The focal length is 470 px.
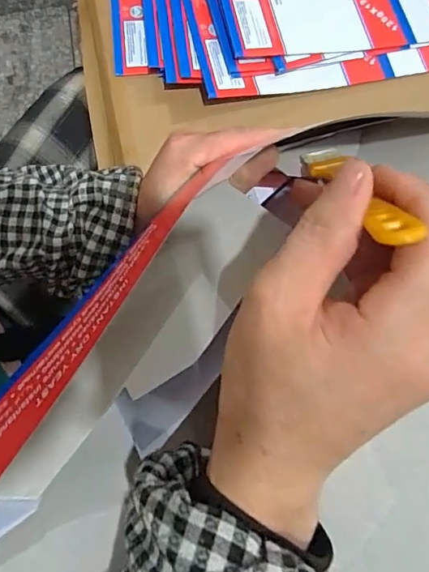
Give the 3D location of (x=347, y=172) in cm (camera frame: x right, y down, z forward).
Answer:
(4.6, -4.2, 16.5)

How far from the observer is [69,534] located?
0.804 ft

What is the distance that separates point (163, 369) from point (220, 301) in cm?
4.0

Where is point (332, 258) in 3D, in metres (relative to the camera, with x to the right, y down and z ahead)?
(0.039, -0.012, 0.166)

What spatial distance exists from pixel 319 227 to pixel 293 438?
0.226 ft

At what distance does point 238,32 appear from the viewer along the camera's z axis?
41.6cm

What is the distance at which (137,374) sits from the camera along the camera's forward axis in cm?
23.5

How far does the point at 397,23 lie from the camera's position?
18.49 inches

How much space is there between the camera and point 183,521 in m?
0.18

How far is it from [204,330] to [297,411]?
0.07 metres

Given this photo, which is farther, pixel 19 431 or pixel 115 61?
pixel 115 61

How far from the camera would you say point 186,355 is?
226 millimetres

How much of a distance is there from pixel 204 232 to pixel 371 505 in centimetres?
13.2

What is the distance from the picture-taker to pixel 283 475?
181mm

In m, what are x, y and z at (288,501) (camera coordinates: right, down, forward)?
(0.023, 0.068, 0.186)

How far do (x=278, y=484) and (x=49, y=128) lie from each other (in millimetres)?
407

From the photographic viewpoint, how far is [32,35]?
119.1 cm

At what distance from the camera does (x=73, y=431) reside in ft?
0.78

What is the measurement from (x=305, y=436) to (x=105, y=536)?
130 millimetres
